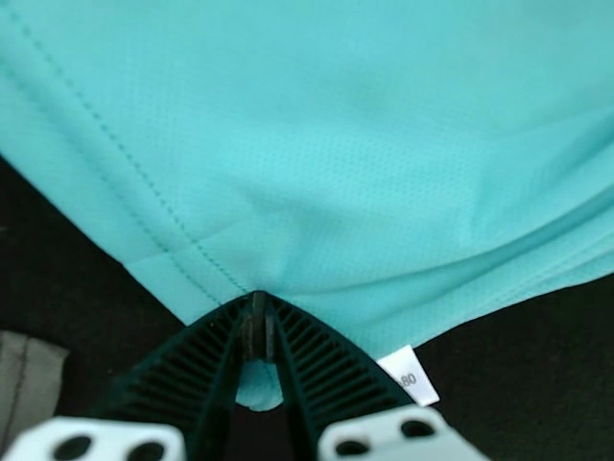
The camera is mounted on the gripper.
Seen from the camera, the teal shirt at 336,144 lies at a depth of 4.7 inches.
The distance from the teal shirt at 336,144 to the spot at 142,50 is 2.2 inches.
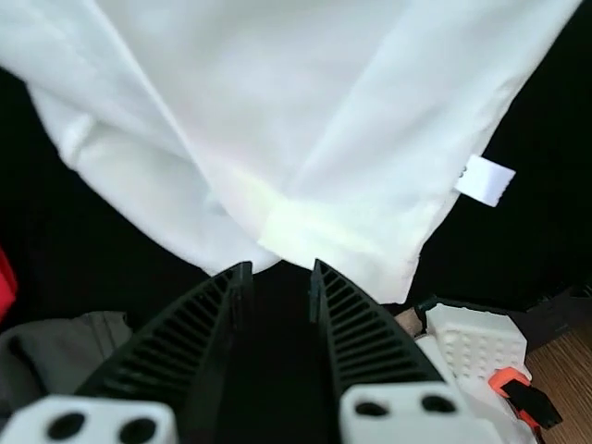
Seen from the camera, the spot at 228,155 lies at a depth of 7.7 inches.
The distance from the spot at 555,164 to the spot at 341,256 is 4.4 inches.
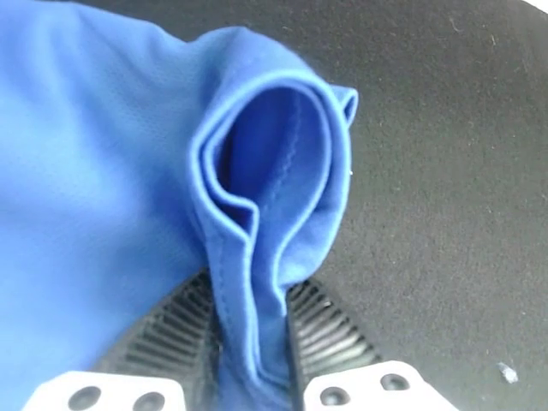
Seen from the camera, the spot at 435,366 lies at a depth of 6.6 inches.
The distance from the spot at 384,205 to the spot at 383,187 is 0.3 inches.
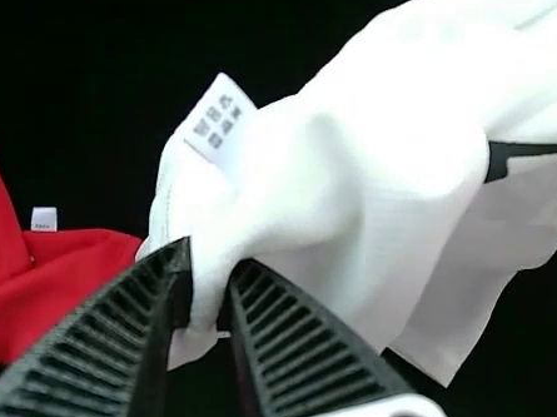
Seen from the camera, the spot at 481,401 lies at a depth of 12.8 inches.
The distance from the spot at 481,401 to the spot at 538,410 is 1.2 inches.
